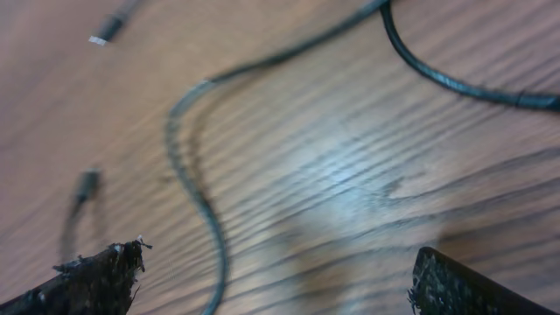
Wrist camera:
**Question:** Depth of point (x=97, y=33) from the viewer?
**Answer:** About 26.6cm

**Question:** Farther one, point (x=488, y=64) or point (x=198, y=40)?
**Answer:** Point (x=198, y=40)

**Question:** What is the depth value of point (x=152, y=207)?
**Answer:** About 20.4cm

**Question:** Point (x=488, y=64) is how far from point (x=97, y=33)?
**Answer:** About 31.0cm

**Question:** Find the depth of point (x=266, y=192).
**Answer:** About 17.0cm

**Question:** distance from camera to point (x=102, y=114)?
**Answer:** About 24.3cm

